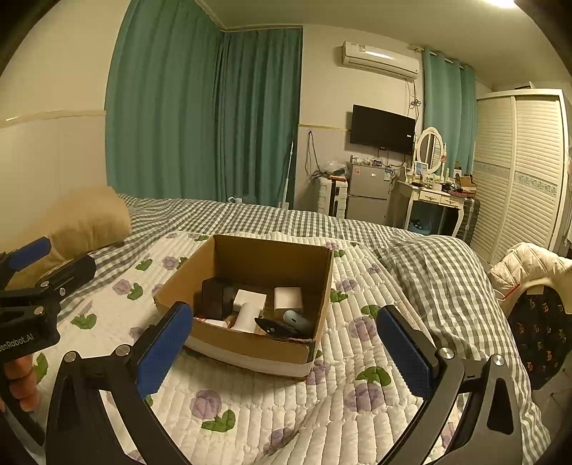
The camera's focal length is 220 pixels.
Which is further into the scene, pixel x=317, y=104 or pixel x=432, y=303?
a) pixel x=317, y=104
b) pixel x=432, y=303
a
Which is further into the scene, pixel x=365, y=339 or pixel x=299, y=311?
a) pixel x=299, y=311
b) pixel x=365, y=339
a
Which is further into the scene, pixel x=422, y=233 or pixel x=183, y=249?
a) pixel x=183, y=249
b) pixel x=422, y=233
b
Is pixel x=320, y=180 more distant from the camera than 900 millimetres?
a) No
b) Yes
b
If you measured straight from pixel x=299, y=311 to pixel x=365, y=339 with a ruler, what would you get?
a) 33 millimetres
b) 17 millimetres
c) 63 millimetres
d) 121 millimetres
d
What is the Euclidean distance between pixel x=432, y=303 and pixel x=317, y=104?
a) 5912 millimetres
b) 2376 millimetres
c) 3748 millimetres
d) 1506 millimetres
b
